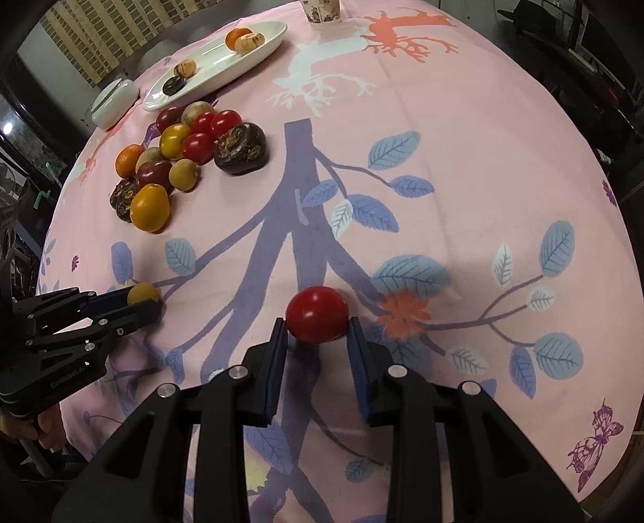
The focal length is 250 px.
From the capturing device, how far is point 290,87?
212 mm

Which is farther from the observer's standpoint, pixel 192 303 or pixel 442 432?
pixel 192 303

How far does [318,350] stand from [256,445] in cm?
7.6

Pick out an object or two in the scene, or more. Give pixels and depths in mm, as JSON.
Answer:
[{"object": "round red cherry tomato", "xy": [316, 314], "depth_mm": 112}]

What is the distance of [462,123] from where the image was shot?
146 mm

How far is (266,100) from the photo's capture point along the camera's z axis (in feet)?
0.702

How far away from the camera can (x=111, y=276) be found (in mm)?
194

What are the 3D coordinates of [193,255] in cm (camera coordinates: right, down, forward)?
(-9.5, -0.6, 17.1)

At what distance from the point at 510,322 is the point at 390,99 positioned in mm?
190

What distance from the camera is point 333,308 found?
4.47 inches

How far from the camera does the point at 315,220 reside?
0.155 meters

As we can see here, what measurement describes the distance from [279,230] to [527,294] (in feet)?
0.520

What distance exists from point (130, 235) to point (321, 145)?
0.211 metres

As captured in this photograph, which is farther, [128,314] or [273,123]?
[273,123]

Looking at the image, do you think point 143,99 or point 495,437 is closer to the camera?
point 495,437

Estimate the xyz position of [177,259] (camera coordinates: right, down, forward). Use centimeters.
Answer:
(-11.3, -0.3, 17.5)

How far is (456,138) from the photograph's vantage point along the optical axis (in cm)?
14.4

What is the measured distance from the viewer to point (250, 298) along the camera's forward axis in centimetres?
14.8
